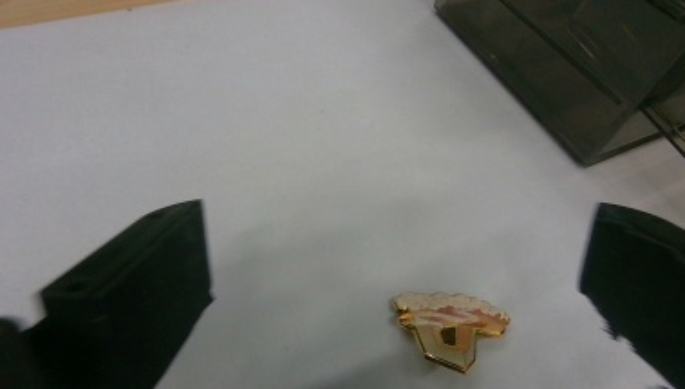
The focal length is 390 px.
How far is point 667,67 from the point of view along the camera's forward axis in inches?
5.05

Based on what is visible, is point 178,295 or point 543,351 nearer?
point 178,295

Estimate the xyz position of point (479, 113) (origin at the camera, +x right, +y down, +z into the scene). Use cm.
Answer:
(6.8, -4.0, 19.1)

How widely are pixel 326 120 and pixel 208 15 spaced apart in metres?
0.106

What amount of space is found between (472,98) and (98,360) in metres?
0.187

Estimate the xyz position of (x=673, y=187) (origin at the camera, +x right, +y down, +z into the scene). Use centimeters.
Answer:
(14.9, -0.3, 16.9)

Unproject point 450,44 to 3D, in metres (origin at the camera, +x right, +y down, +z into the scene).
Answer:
(0.062, -0.085, 0.221)

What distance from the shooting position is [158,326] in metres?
0.072

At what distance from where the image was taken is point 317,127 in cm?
18.3

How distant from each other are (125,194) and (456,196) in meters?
0.135

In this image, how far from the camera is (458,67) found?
0.210 m

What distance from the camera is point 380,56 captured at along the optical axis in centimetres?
21.3

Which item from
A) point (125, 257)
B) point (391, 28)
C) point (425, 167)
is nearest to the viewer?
point (125, 257)

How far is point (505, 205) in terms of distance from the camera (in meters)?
0.161

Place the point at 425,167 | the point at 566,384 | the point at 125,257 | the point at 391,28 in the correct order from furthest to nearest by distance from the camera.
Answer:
the point at 391,28 → the point at 425,167 → the point at 566,384 → the point at 125,257

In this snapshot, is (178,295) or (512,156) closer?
(178,295)

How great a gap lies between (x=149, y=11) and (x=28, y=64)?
0.219 ft

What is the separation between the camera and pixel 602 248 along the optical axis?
8.2cm

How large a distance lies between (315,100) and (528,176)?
0.345 ft

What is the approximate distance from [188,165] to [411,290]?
0.105 m

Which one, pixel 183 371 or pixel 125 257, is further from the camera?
pixel 183 371

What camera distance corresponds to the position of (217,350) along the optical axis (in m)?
0.127

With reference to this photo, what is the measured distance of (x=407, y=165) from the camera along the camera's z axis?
172 millimetres
